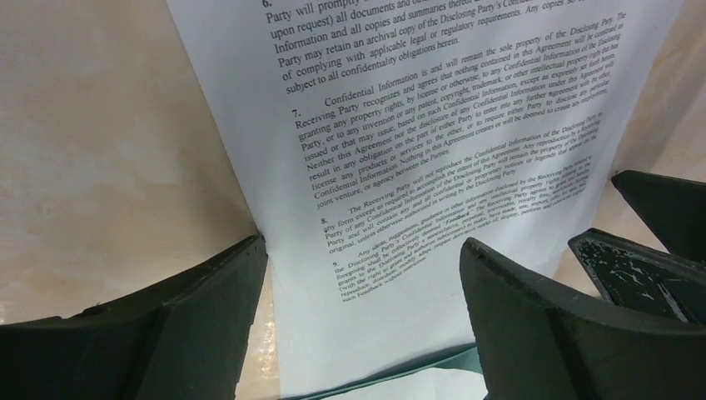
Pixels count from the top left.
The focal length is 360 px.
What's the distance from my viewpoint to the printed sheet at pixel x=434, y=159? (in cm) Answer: 16.5 cm
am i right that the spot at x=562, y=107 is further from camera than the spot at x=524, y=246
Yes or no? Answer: no
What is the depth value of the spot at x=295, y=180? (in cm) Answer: 14.2 cm
